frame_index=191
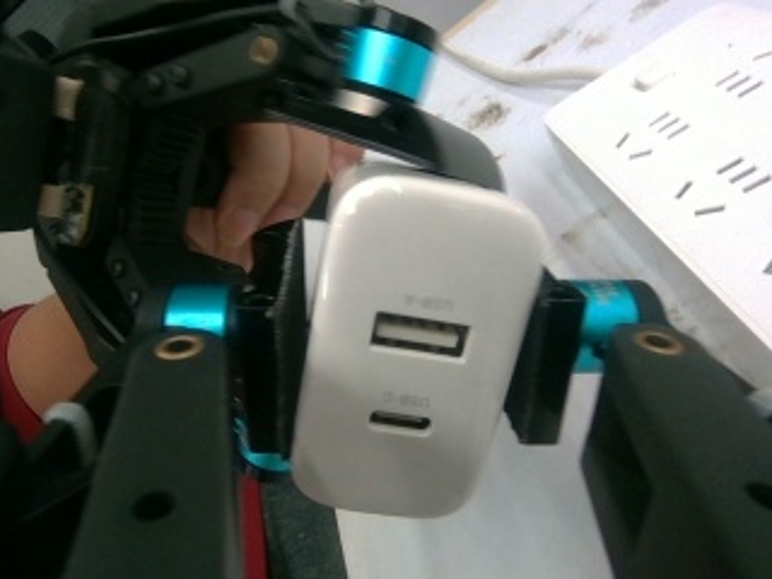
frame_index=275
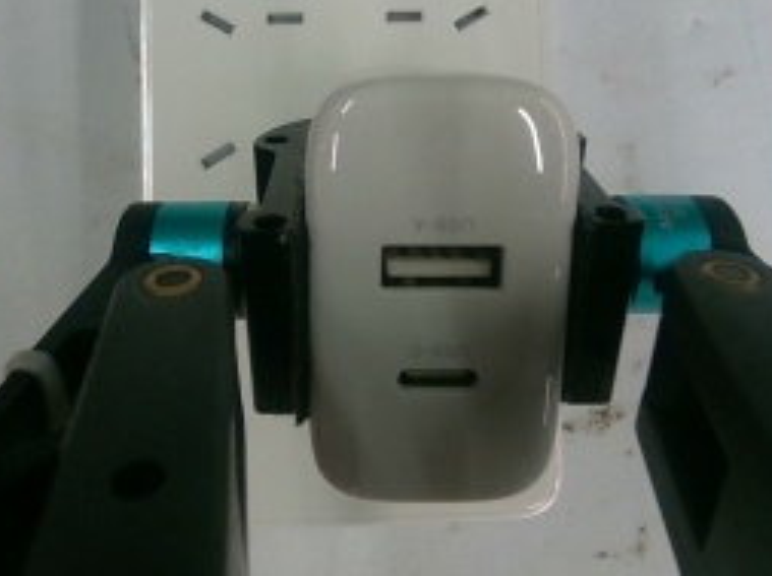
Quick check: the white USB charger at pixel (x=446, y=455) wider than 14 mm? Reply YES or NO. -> YES.
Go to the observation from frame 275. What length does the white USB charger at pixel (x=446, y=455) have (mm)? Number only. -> 57
